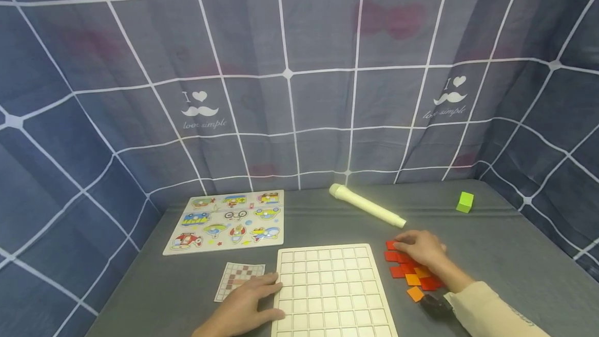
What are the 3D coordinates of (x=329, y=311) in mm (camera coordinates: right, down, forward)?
(58, 304, 452)

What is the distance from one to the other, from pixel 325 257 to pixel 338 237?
0.234 ft

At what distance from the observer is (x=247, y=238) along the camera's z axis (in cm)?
61.7

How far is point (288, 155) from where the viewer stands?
694mm

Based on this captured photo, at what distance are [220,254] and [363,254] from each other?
0.344m

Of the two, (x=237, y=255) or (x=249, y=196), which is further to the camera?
(x=249, y=196)

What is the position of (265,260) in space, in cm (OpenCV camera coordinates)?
(-7.8, 23.9, 55.9)

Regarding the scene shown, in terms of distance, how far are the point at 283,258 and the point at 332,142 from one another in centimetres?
35.6

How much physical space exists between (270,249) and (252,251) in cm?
4.3

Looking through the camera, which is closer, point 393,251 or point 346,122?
point 393,251

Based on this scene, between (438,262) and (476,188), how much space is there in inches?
16.31

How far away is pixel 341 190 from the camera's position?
0.704m

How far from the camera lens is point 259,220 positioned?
2.176ft

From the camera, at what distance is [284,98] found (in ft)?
1.892

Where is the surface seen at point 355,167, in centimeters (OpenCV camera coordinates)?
(17.3, -0.2, 72.2)

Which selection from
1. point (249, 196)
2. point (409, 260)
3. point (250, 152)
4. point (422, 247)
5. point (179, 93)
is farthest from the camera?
point (249, 196)

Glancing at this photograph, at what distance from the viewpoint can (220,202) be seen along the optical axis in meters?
0.735

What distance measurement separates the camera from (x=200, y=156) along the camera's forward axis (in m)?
0.698

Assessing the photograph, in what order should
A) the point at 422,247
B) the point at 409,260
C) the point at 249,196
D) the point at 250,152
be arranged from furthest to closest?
the point at 249,196, the point at 250,152, the point at 409,260, the point at 422,247

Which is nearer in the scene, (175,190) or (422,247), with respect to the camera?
(422,247)

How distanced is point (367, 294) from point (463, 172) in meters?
0.540

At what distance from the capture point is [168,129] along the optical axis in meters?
0.620

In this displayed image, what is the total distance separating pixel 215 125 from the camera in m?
0.630
